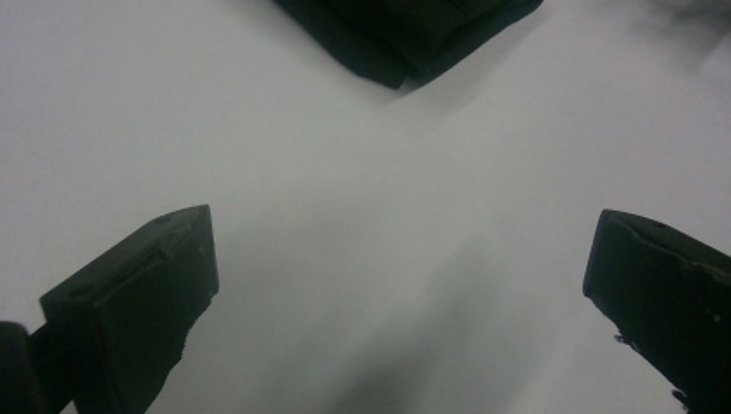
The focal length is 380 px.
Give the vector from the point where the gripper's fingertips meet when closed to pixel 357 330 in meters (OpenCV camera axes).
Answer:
(-0.012, 0.037, 0.022)

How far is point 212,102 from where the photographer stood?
0.592ft

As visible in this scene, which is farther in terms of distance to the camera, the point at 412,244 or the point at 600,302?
the point at 412,244

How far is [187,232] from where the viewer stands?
3.06 inches

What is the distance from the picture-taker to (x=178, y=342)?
73mm

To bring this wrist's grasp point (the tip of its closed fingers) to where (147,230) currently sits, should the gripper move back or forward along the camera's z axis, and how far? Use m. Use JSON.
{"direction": "back", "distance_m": 0.037}

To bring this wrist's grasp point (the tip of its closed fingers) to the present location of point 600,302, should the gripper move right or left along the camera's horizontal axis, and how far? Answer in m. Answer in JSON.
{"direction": "right", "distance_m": 0.043}

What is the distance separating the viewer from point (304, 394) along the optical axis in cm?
12.3

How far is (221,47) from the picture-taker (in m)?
0.199

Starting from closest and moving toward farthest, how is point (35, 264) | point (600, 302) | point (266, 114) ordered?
point (600, 302) < point (35, 264) < point (266, 114)

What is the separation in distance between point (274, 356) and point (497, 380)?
79 mm

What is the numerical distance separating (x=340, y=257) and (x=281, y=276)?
2.4cm

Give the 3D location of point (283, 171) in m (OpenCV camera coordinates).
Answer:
(-0.036, -0.016, 0.166)

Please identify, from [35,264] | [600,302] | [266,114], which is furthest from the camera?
[266,114]

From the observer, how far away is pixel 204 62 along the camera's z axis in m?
0.192

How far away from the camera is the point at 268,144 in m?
0.172

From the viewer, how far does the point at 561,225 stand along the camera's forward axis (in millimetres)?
170

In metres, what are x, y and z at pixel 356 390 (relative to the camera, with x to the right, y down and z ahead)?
(-0.003, 0.062, 0.125)

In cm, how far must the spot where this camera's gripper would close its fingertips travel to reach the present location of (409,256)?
4.3

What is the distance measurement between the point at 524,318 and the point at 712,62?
0.263 m

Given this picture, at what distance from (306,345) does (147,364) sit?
0.237 ft

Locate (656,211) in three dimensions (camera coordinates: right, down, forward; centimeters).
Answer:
(14.6, 0.2, 18.7)

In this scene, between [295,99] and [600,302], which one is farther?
[295,99]

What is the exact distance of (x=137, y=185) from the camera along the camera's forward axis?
153 mm

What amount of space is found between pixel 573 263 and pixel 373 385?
102 millimetres

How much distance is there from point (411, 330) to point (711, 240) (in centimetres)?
16.1
